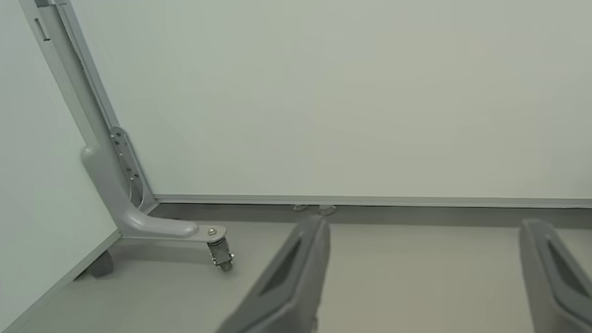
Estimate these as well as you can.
Please compute the straight-line distance between point <75, 250> and point <129, 243>. In cm, please. Reply in plain English.
Straight line: 19.7 cm.
Please compute the straight-line distance between point <176, 182> and point <3, 231>. In cm, please. Reply in plain English.
Straight line: 33.8 cm.
Please compute the straight-line distance between point <160, 103> and point <389, 202>. In cm, please. Reply in plain English.
Straight line: 47.3 cm.
Does the camera see point <176, 182> at a greater distance than point <3, 231>?
yes
How far does point <129, 243> lie from the point of view of this shot? In cm, please. Reply in plain English.
Maybe 110.2 cm.
